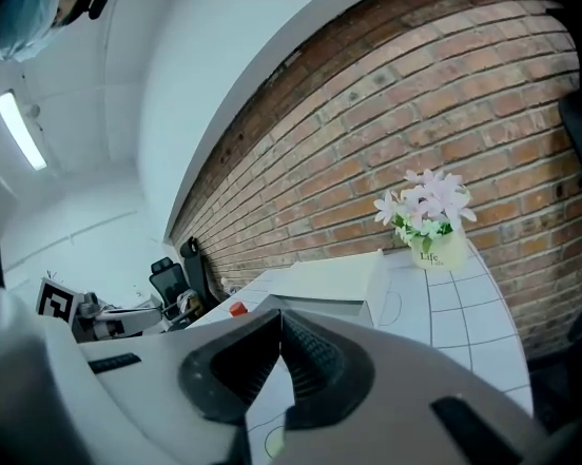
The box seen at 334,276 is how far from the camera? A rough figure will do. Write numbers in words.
thirty-one centimetres
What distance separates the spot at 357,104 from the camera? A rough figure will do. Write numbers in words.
thirty-four centimetres
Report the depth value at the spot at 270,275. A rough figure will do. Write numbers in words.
seventy-one centimetres
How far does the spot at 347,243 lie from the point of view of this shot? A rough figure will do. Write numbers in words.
fifty-one centimetres
